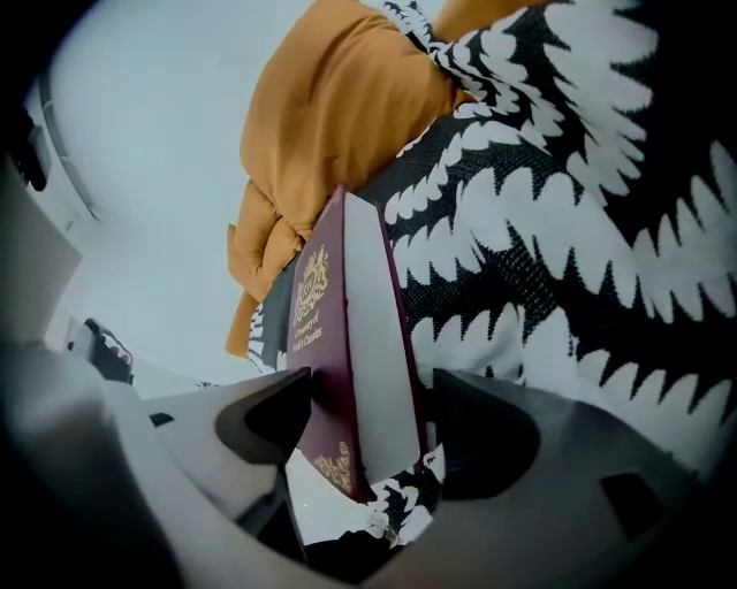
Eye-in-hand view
Q: If you stretched a string from point 340,169 straight to point 419,159, how long would it be? [cm]
A: about 18.7 centimetres
Q: Depth reading at point 290,242? [cm]
A: about 54.6 centimetres
Q: Depth to point 264,203, please. [cm]
A: about 50.0 centimetres
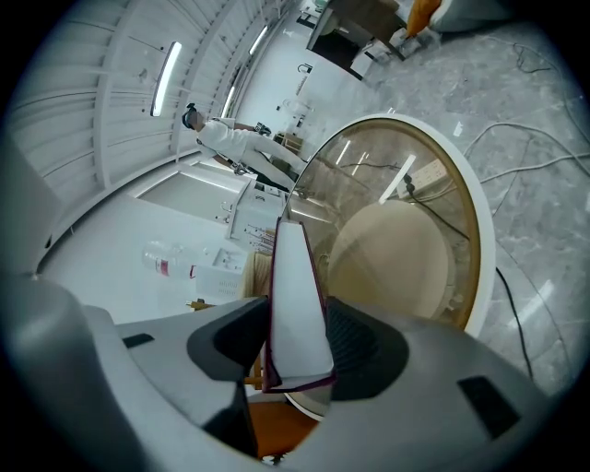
Q: If you stretched a string from point 262,194 straight to point 230,138, how long would it be? [cm]
A: about 86.0 centimetres
Q: Depth reading at point 224,241? [cm]
A: about 170.6 centimetres
Q: Depth to point 262,194, please. [cm]
A: about 199.0 centimetres
